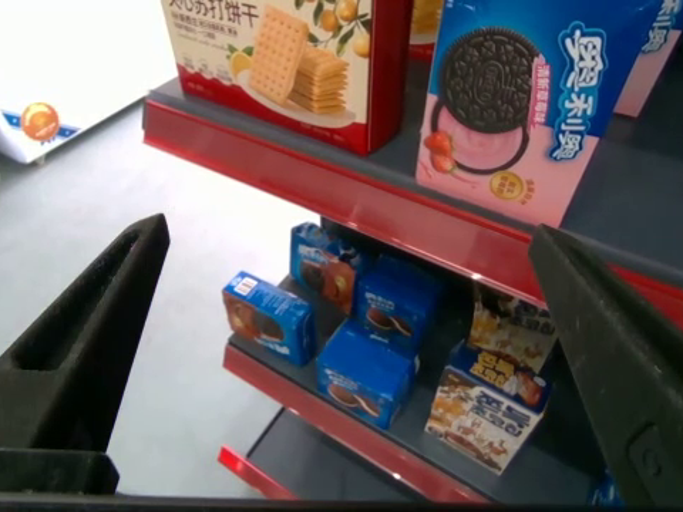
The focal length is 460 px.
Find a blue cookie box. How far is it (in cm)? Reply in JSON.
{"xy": [399, 290], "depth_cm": 64.9}
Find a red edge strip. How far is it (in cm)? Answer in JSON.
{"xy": [376, 448], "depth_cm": 61.5}
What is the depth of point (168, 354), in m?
1.26
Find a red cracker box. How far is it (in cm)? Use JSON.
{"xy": [285, 59], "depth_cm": 31.7}
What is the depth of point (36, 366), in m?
0.09
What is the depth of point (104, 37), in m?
1.85
